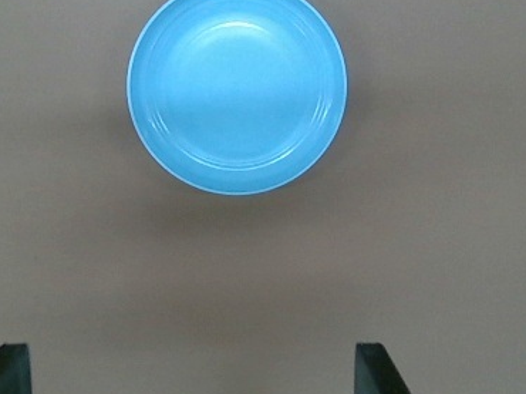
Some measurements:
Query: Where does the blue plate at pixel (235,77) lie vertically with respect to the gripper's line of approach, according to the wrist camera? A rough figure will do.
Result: up: 4 inches
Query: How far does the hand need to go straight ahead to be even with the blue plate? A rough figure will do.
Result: roughly 14 inches
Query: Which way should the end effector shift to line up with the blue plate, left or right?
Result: right
